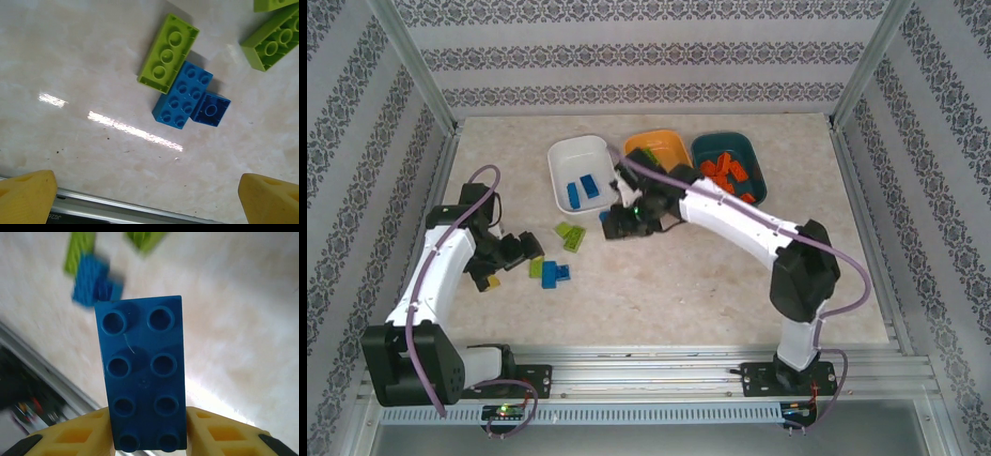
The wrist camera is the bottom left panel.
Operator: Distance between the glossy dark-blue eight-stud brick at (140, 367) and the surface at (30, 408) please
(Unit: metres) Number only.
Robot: 0.399
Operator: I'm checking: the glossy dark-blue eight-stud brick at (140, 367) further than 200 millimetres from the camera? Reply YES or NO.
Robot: NO.
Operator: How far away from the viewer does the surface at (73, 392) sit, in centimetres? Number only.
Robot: 31.7
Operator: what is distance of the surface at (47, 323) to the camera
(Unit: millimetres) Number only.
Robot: 309
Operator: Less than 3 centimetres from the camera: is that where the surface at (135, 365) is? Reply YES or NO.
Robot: NO.
